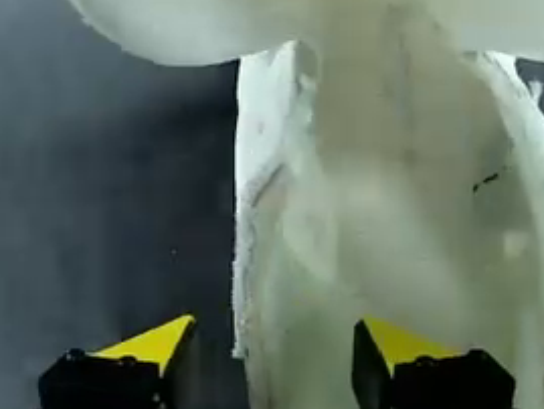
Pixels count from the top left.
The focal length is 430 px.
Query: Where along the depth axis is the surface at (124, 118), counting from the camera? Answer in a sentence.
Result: As far as I can tell, the surface at (124, 118) is 7.8 in from the camera.
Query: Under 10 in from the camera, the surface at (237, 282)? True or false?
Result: True
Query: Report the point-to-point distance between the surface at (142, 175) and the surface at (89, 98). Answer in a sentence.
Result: The surface at (142, 175) and the surface at (89, 98) are 2.2 in apart.
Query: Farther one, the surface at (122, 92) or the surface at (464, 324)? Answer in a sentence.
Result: Of the pair the surface at (122, 92) and the surface at (464, 324), the one farther out is the surface at (122, 92).
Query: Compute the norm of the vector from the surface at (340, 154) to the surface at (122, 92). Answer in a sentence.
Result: Taking depth into account, the surface at (340, 154) and the surface at (122, 92) are 4.7 in apart.
